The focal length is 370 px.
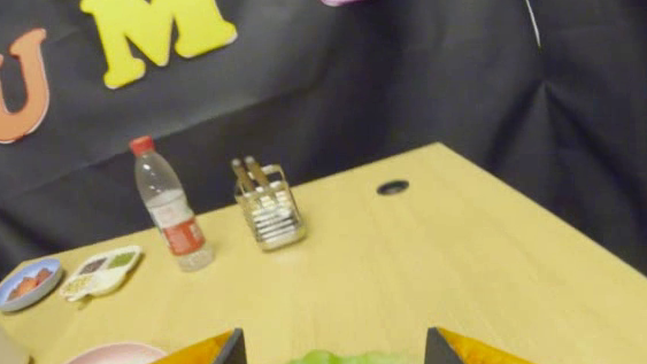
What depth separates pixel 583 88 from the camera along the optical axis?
65.7 cm

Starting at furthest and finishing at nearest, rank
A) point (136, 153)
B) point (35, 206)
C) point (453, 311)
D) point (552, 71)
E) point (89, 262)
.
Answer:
point (35, 206) → point (552, 71) → point (89, 262) → point (136, 153) → point (453, 311)

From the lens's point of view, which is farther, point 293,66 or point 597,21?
point 293,66

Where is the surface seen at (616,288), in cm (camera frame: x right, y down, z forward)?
(25.1, 11.1, 23.2)

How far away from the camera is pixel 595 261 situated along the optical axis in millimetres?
277

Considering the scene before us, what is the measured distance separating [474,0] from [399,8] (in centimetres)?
19.0

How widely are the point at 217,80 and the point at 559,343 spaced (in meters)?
0.840

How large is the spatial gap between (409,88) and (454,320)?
0.702 meters

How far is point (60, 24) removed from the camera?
0.701 meters

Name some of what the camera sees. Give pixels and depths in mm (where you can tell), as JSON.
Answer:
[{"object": "pale compartment tray", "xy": [102, 270], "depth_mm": 578}, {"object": "small blue dish", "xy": [27, 284]}, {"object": "light wooden tabletop", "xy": [406, 266], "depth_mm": 391}]

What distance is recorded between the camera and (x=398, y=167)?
0.697m

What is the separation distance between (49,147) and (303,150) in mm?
698

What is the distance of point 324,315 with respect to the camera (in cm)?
35.4

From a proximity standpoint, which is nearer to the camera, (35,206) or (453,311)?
(453,311)

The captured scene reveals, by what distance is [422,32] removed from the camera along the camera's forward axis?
0.799m

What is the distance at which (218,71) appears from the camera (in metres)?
0.804

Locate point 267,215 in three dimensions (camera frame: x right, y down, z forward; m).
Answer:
(-0.081, 0.055, 0.528)

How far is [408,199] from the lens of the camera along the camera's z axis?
55.0 centimetres
